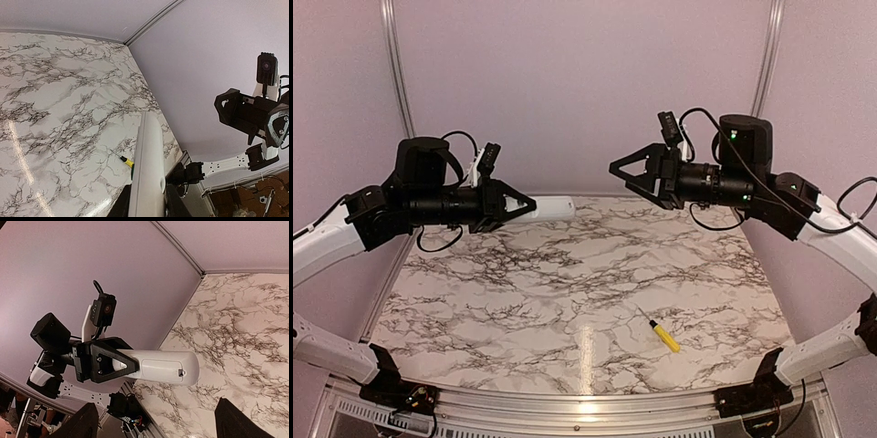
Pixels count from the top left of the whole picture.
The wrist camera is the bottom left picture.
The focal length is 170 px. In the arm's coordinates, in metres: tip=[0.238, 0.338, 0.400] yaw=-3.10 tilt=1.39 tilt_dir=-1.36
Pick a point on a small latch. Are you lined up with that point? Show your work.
Small latch: pixel (182, 372)
Where the gripper would land if it went straight down: (266, 437)
Error right in the image ≈ -0.026 m
Error up in the image ≈ 0.077 m
Image right, in the arm's axes = (cos(yaw), sin(yaw)) = (cos(-3.10), sin(-3.10)) = (-0.999, -0.042)
Image up, in the arm's axes = (-sin(yaw), cos(yaw)) = (0.042, -0.999)
Move = error right · image right + error up · image up = -0.026 · (-0.999, -0.042) + 0.077 · (0.042, -0.999) = (0.029, -0.076) m
Goal = tip + move = (0.238, 0.338) + (0.029, -0.076) = (0.267, 0.262) m
Distance to move = √(0.029² + (-0.076)²) = 0.081 m
Lined up (within 0.02 m)? 0.081 ≥ 0.02, so no
